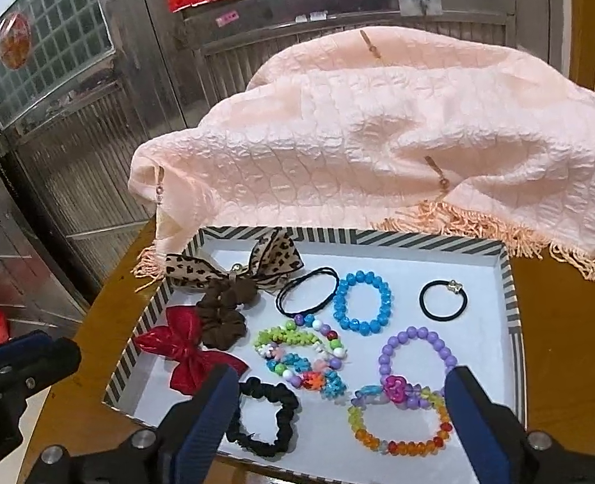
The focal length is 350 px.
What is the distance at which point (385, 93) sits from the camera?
1.403 feet

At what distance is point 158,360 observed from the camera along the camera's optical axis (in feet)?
1.014

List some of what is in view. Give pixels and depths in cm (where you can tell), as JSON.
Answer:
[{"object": "tray", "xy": [508, 290], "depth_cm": 24.7}, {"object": "rainbow bracelet", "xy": [399, 426]}]

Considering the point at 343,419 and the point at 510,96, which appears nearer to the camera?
the point at 343,419

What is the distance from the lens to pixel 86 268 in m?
1.240

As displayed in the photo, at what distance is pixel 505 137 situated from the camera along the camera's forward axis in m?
0.297

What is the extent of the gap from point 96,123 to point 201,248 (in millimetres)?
679

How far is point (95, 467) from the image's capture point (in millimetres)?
61

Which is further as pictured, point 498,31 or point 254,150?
point 498,31

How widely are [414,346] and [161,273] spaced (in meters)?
0.311

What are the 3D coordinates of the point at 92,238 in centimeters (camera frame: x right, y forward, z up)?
(-75.3, 110.5, 3.2)

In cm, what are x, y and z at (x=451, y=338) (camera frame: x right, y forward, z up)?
(12.7, 25.7, -7.9)

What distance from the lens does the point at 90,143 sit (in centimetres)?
83.1

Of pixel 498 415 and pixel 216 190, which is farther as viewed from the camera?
pixel 216 190

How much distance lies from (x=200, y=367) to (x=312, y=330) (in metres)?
0.105

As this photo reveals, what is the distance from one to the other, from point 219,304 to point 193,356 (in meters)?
0.055

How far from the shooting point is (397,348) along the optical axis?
264 mm

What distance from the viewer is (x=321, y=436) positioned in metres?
0.223
